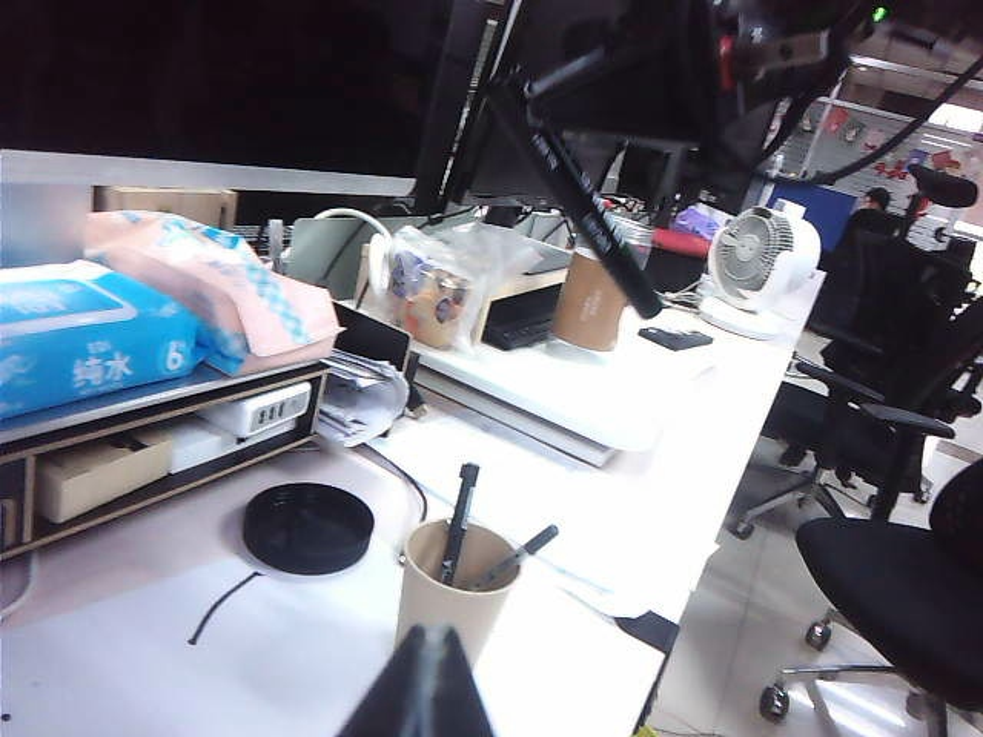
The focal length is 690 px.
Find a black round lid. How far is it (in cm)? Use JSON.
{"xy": [301, 528], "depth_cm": 55.3}
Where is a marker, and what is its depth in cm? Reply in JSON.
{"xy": [493, 575], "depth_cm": 44.5}
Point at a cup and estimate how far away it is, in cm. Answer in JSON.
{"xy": [427, 602], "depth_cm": 40.5}
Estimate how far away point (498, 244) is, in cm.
82.2
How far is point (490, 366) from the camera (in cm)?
86.9
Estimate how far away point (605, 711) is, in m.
0.466
